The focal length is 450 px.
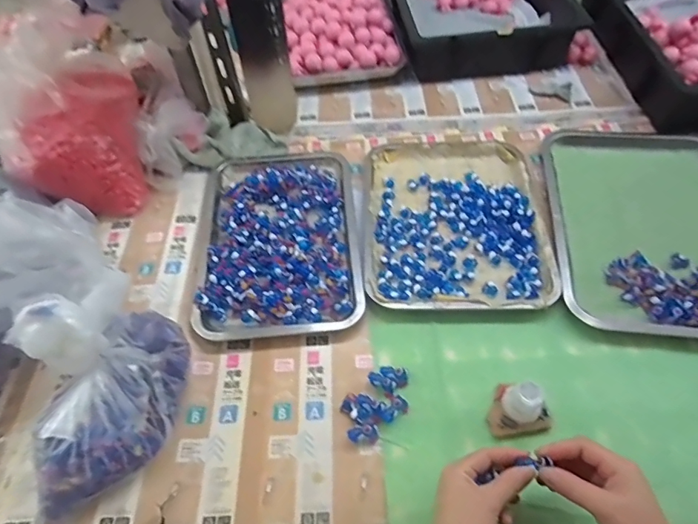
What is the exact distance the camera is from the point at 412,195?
2.242 feet

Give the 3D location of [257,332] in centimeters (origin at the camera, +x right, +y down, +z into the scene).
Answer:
(-11.2, 8.6, 55.3)

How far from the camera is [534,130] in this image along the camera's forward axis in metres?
0.76

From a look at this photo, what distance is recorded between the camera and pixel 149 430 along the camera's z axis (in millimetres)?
446

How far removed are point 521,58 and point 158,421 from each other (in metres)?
0.81

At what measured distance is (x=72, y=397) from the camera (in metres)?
0.45

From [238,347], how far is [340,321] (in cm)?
12.7

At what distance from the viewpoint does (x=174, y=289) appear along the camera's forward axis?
1.913 ft

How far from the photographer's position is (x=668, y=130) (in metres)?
0.75

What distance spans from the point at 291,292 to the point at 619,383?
393mm

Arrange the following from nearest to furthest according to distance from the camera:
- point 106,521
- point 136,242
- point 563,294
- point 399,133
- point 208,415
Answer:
1. point 106,521
2. point 208,415
3. point 563,294
4. point 136,242
5. point 399,133

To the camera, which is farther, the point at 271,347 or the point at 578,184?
the point at 578,184

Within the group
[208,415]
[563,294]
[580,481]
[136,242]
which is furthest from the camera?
[136,242]

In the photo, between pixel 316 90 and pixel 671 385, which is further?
pixel 316 90

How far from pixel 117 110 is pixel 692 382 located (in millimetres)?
814

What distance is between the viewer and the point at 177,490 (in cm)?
46.1

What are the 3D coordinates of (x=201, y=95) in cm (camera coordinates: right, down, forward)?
(-23.3, -26.3, 71.7)

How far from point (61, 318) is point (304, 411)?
0.855 ft

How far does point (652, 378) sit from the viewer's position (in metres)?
0.51

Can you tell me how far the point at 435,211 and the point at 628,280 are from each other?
261 millimetres

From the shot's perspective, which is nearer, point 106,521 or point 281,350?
point 106,521

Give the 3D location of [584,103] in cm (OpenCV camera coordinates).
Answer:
(41.7, -28.0, 80.1)

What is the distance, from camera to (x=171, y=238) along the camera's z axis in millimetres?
633
